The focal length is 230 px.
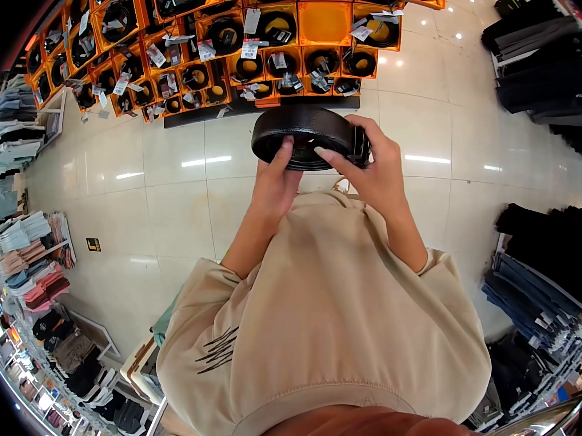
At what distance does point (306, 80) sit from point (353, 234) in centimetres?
96.7

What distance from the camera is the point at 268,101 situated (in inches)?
47.32

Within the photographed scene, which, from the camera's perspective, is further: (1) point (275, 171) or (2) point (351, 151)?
(1) point (275, 171)

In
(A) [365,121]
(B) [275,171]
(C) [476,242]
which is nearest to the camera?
(A) [365,121]

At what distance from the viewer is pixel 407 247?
1.025 feet

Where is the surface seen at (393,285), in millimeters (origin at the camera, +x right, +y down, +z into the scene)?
(147, 98, 292)

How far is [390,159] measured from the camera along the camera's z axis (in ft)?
0.757

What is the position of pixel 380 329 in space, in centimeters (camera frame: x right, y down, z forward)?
(9.7, 12.4, 21.3)

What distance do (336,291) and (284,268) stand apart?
0.259 ft

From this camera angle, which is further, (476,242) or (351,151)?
(476,242)

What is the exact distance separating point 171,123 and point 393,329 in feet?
5.616

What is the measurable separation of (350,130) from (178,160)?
1.551m

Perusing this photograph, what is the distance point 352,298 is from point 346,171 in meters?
0.157

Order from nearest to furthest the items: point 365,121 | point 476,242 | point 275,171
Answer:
point 365,121
point 275,171
point 476,242

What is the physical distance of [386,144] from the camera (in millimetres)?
228

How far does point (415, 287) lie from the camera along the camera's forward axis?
0.952 feet

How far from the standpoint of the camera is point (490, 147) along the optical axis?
1256mm

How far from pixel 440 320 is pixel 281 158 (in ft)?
0.996

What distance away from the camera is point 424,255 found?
0.348 metres

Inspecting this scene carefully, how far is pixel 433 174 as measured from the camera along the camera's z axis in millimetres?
1355

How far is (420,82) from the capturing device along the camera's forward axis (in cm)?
120.9

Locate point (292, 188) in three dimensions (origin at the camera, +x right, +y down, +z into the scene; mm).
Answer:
(2, -46, 342)
